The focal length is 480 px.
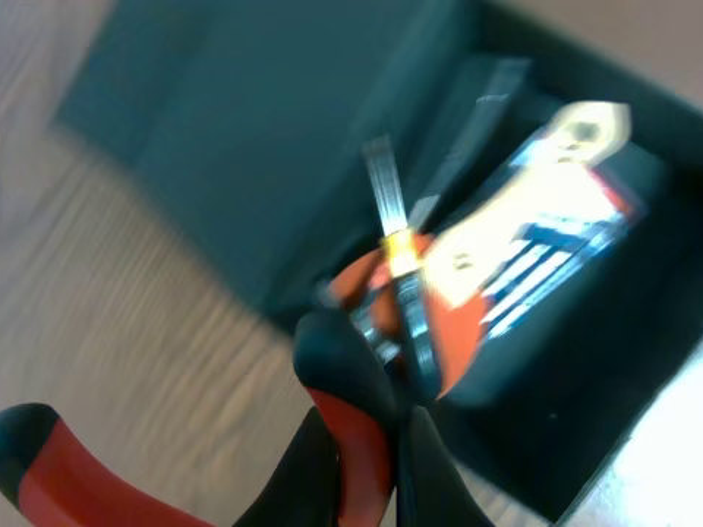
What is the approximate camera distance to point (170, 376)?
13.87 inches

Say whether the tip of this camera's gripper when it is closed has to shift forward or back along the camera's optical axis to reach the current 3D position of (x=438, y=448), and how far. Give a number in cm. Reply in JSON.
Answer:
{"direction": "back", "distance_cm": 2.3}

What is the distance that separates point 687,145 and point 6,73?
47.0 cm

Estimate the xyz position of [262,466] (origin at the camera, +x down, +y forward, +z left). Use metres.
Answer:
(0.143, 0.337, 0.062)

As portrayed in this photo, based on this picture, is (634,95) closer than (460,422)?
Yes

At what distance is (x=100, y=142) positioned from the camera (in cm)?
36.0

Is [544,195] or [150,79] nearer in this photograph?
[544,195]

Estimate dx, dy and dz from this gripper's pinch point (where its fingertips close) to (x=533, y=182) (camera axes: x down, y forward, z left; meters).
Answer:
(-0.074, 0.134, -0.086)

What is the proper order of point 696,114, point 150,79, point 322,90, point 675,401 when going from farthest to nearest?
point 150,79, point 675,401, point 322,90, point 696,114

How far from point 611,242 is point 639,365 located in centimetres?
7.9

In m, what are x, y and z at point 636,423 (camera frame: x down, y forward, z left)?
(0.071, 0.203, -0.126)

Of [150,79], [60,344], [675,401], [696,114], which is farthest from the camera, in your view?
[60,344]

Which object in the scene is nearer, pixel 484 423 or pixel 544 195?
pixel 544 195

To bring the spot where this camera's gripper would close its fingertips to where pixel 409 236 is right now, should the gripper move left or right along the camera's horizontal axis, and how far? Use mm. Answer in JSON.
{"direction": "right", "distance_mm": 29}

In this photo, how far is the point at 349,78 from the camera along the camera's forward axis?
23.4 centimetres

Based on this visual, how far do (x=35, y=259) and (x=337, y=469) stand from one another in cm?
38.9

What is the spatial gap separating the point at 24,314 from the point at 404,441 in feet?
1.326

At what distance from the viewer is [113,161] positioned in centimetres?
35.8

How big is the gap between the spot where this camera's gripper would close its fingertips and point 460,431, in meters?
0.197

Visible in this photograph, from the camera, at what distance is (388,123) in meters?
0.242

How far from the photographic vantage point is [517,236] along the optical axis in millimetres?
240

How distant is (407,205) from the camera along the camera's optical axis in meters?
0.264

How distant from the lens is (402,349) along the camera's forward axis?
0.274 m

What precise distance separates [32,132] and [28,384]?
19.6 centimetres

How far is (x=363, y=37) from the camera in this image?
0.235 m

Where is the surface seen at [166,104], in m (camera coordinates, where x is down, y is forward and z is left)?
(-0.112, 0.339, 0.130)

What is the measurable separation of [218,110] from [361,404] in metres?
0.263
